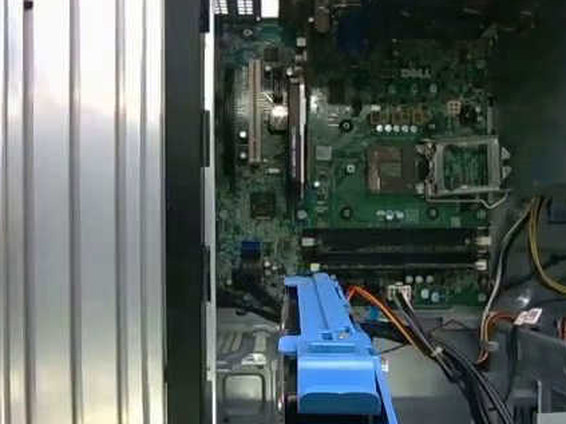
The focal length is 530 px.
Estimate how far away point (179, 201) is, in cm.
29.3
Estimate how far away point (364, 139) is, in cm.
45.7
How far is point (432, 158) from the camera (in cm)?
45.4
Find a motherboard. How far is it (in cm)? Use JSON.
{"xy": [359, 161], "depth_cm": 45.7}
